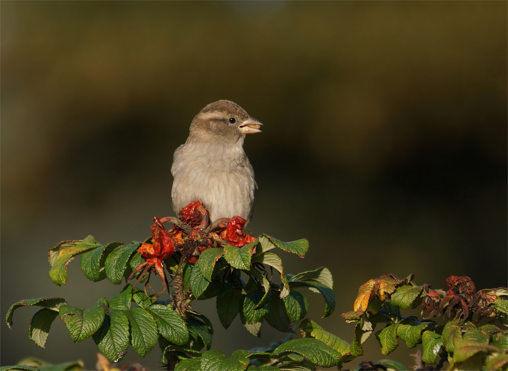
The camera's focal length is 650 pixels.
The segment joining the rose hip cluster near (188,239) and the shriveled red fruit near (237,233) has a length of 0.022 m.
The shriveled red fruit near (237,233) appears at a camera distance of 0.276 m.
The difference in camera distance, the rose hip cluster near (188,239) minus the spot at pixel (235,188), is -0.114 m.
